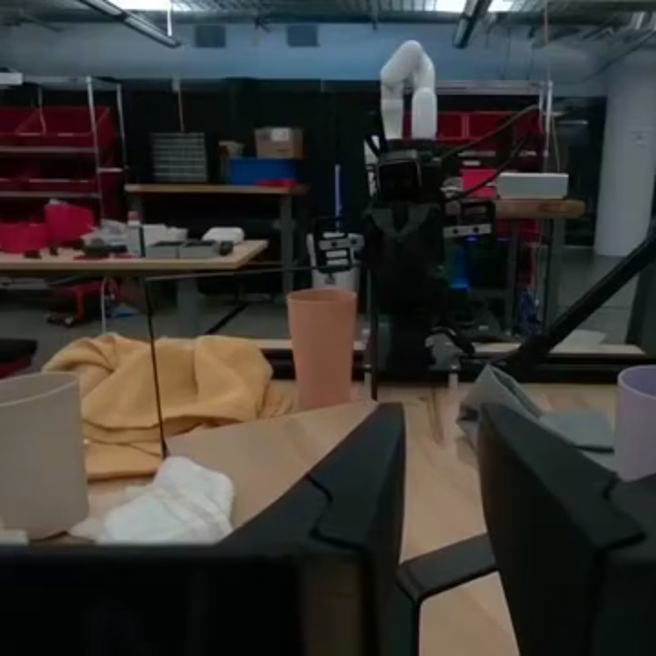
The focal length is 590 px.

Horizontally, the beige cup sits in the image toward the left.
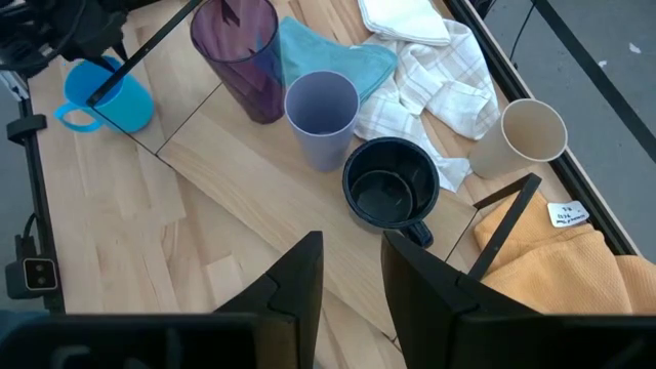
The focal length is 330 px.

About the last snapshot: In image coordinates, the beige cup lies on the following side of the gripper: right.
